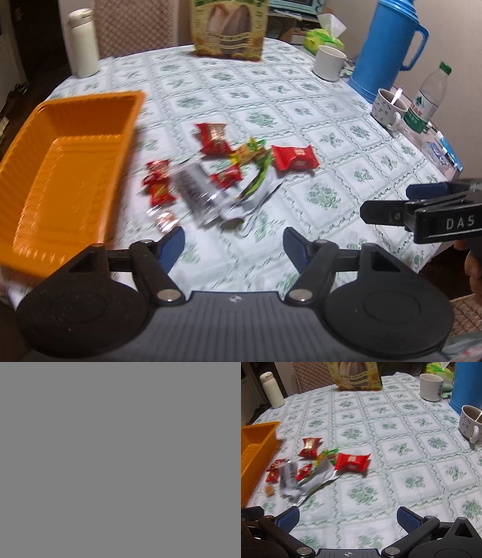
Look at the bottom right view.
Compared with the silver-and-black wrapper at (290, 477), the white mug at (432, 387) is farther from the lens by 13.6 cm.
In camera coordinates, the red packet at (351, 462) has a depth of 28.3 cm.
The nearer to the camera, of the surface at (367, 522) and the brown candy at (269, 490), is the surface at (367, 522).
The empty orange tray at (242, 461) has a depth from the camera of 37.7 cm.
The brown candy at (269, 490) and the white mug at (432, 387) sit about 55.2 cm from each other.
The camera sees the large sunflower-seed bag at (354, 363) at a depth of 46.6 cm.
